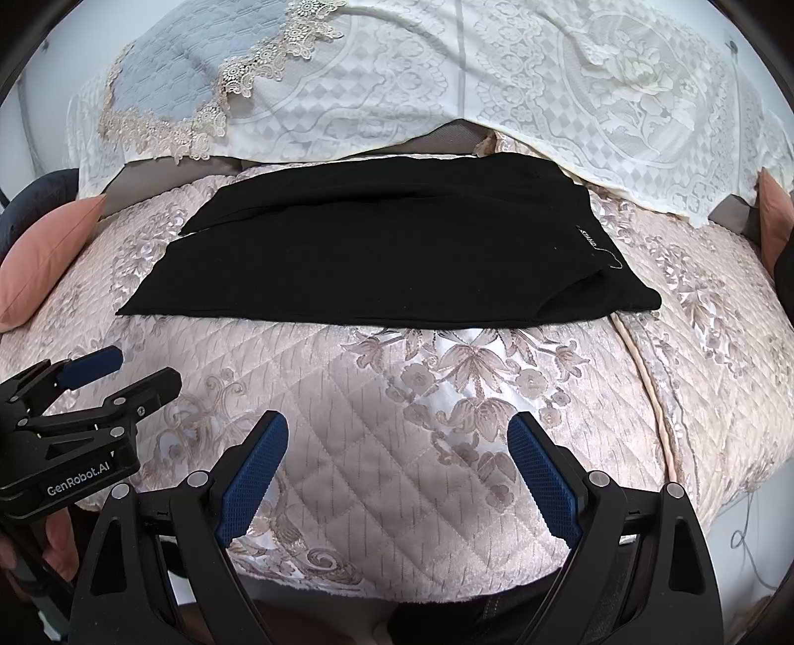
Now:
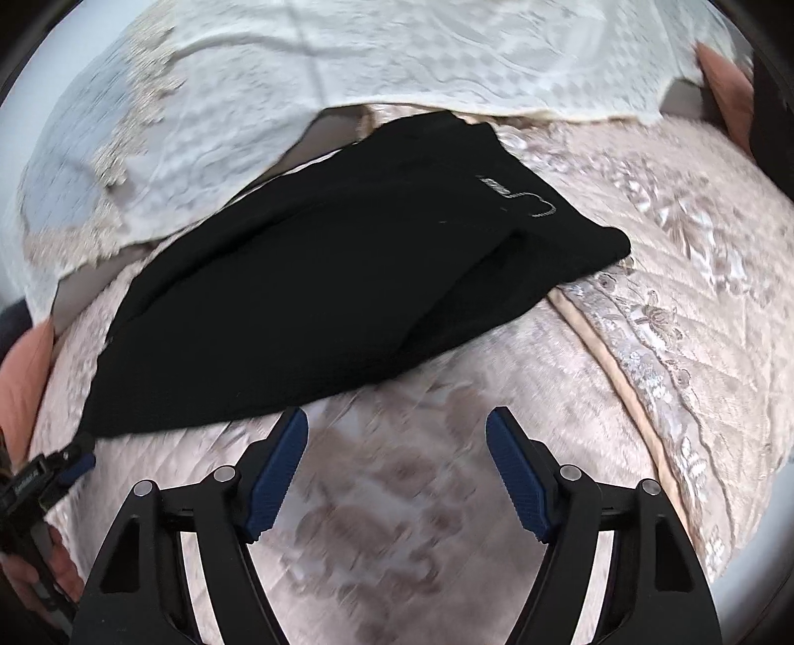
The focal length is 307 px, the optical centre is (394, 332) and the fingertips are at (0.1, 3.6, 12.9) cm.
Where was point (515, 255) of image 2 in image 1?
[595, 285]
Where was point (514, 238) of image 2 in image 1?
[597, 275]
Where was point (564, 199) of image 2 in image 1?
[627, 263]
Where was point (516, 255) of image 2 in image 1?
[595, 285]
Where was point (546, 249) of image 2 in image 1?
[615, 288]
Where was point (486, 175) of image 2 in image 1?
[582, 228]
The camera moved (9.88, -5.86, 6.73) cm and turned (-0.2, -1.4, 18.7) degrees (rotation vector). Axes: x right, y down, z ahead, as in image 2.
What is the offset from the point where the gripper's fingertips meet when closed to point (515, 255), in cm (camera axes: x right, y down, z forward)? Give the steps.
Match in image 1: (595, 285)
Lens distortion: too large to triangulate
Estimated depth ≈ 15.8 cm
Right of the camera ≈ 6.7 cm
Down from the camera ≈ -4.3 cm
From the fingertips = (right, down, depth) − fingertips = (6.7, -4.3, 15.8) − (0.1, 3.6, 12.9) = (6.6, -7.9, 2.9) cm
Between the fingers? no
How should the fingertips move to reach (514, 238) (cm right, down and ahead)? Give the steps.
Match in image 1: (597, 275)
Lens distortion: too large to triangulate
Estimated depth ≈ 16.5 cm
Right of the camera ≈ 7.1 cm
Down from the camera ≈ -5.6 cm
From the fingertips = (right, down, depth) − fingertips = (7.1, -5.6, 16.5) − (0.1, 3.6, 12.9) = (7.0, -9.2, 3.6) cm
Between the fingers? no
